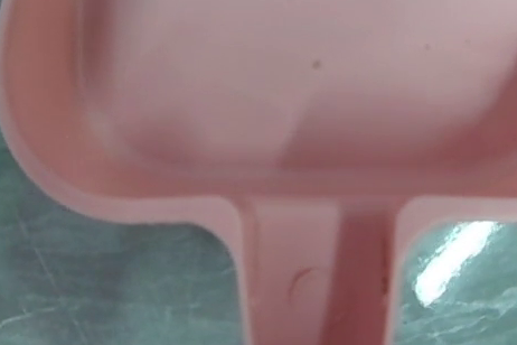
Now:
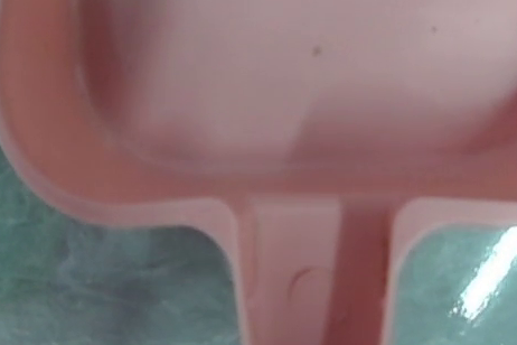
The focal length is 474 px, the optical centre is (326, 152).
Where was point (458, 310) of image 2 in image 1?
hidden
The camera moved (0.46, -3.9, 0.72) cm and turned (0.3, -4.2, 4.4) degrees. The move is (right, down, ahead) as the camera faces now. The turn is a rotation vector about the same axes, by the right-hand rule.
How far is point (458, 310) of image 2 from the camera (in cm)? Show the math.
Match in image 1: hidden, so can't triangulate
Depth by eye ≈ 12.5 cm
